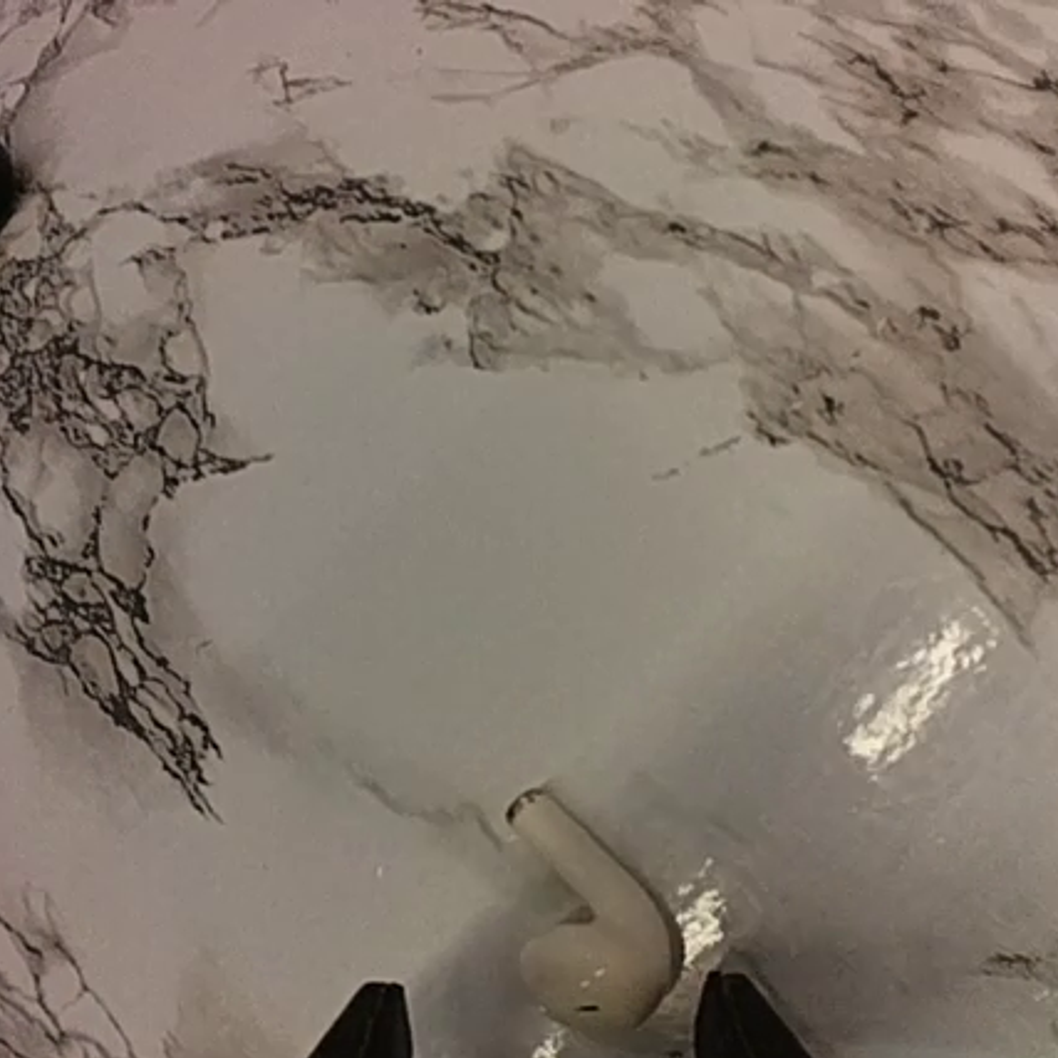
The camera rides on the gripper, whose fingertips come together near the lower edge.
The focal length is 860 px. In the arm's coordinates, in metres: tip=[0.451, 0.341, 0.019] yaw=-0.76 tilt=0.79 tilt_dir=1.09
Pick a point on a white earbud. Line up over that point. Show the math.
White earbud: pixel (600, 972)
Spot straight below the gripper: (567, 1014)
Error right in the image ~ 0.004 m
Error up in the image ~ 0.006 m
Image right, in the arm's axes = (cos(yaw), sin(yaw)) = (cos(-0.76), sin(-0.76)) = (0.725, -0.689)
Image up, in the arm's axes = (-sin(yaw), cos(yaw)) = (0.689, 0.725)
Move = error right * image right + error up * image up = 0.004 * (0.725, -0.689) + 0.006 * (0.689, 0.725) = (0.007, 0.002) m
New position = tip + move = (0.451, 0.341) + (0.007, 0.002) = (0.458, 0.343) m
Distance to move = sqrt(0.007**2 + 0.002**2) = 0.007 m
Lined up before the move (within 0.02 m)? 0.007 < 0.02, so yes
